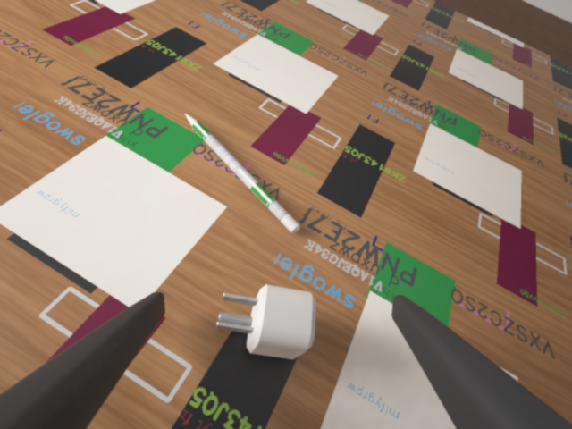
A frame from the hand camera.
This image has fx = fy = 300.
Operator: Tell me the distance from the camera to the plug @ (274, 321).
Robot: 4.9in
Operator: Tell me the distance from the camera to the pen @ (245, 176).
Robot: 7.9in
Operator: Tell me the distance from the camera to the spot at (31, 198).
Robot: 6.6in
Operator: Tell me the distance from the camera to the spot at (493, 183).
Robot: 10.6in
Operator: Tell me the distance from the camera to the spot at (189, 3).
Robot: 12.6in
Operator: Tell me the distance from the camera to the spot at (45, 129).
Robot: 7.7in
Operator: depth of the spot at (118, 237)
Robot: 6.6in
